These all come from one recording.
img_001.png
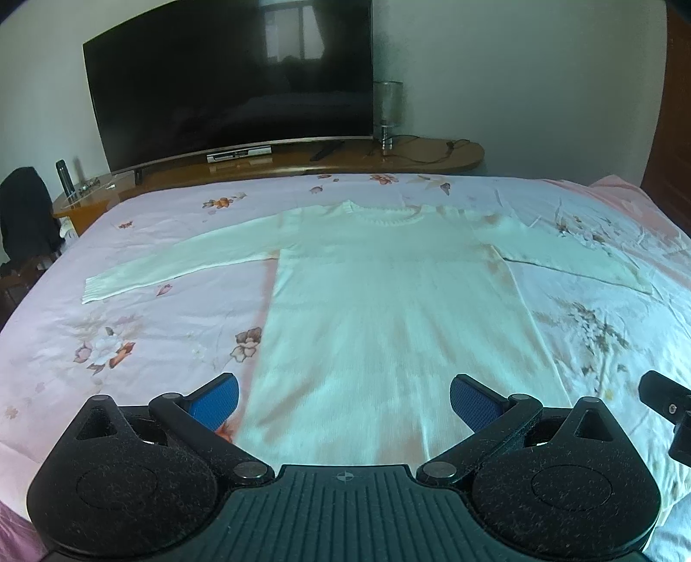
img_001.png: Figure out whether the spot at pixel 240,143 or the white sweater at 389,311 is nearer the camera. white sweater at 389,311
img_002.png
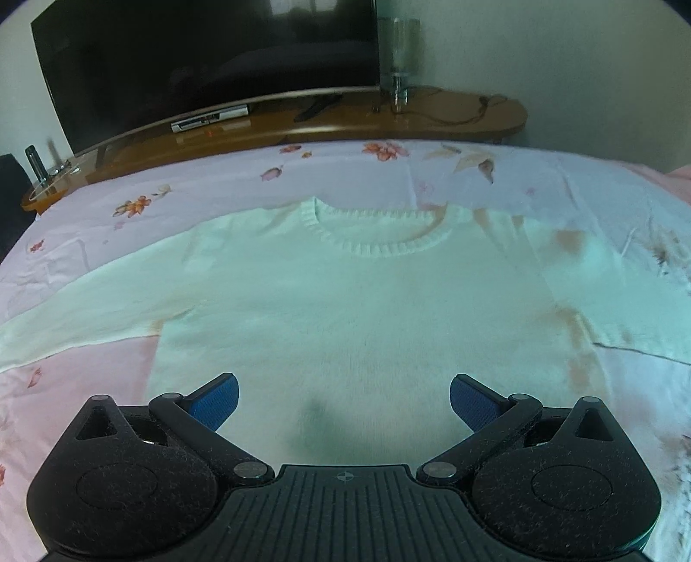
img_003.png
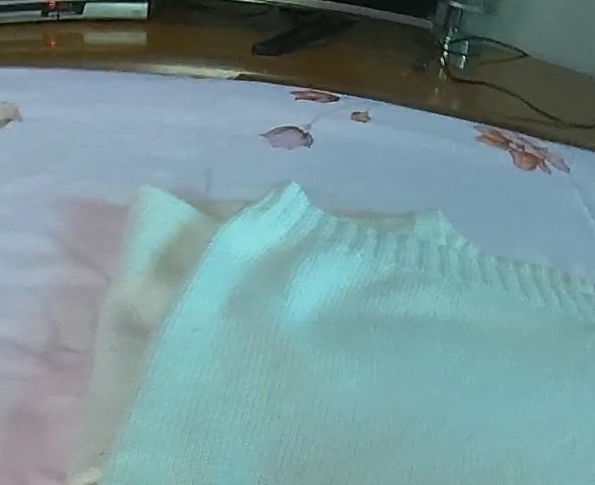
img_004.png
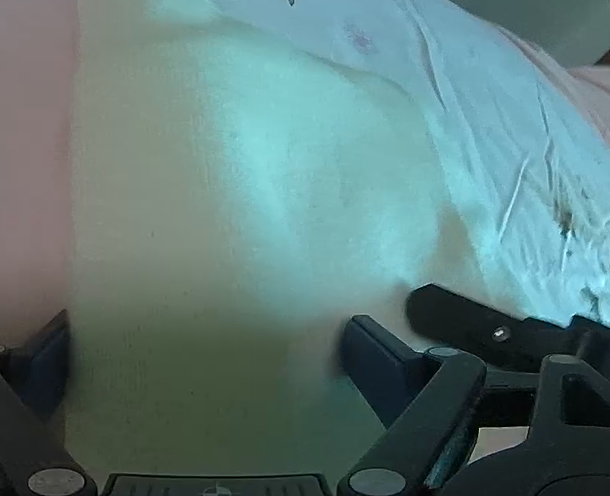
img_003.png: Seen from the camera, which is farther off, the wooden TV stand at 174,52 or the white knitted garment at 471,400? wooden TV stand
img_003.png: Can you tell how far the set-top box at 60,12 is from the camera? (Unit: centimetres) 86.4
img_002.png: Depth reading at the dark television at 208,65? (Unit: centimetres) 69.6
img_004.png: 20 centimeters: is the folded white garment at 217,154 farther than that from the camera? Nope
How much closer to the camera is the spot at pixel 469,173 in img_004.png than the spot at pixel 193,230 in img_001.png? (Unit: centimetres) 25.2
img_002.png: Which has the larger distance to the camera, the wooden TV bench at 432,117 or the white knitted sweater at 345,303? wooden TV bench
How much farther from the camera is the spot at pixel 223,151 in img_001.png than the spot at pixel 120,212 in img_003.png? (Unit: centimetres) 85.5
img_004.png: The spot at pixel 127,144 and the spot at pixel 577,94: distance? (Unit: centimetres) 69.3
